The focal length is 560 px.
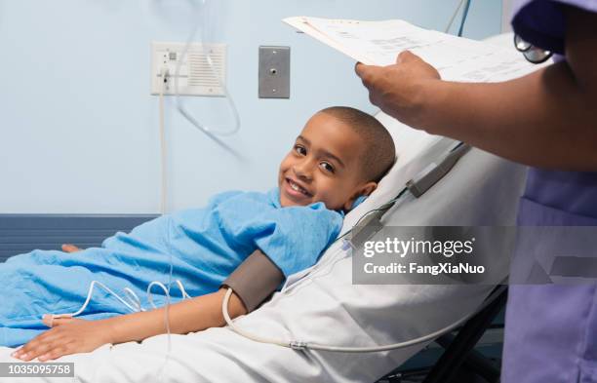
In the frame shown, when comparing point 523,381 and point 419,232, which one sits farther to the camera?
point 419,232

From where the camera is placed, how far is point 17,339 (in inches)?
34.6

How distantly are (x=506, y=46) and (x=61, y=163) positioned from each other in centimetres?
119

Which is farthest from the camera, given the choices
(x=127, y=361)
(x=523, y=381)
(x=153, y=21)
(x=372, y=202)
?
(x=153, y=21)

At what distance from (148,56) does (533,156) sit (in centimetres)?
129

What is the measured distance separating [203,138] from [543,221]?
3.90 ft

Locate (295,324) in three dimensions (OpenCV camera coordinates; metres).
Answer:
(0.00, 0.19, 0.80)

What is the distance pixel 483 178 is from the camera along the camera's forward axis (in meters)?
0.80

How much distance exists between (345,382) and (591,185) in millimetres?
446

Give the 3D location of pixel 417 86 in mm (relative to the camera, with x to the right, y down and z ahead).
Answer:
(122, -108, 578)

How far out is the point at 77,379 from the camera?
74 centimetres

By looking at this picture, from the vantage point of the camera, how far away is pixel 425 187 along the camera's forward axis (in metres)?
0.86

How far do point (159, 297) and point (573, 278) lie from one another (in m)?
0.70

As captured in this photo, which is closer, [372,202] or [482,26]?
[372,202]

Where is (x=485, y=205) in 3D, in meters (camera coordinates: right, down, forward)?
(0.27, 0.02, 0.80)

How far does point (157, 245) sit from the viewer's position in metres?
1.09

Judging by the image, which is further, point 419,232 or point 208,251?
point 208,251

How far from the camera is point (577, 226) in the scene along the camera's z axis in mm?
531

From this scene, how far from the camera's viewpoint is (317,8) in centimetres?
164

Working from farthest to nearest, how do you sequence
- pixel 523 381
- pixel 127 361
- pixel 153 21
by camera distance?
pixel 153 21
pixel 127 361
pixel 523 381

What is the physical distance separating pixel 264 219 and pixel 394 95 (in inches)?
17.9

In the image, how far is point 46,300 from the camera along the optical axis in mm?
973

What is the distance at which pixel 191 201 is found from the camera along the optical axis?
1647 millimetres
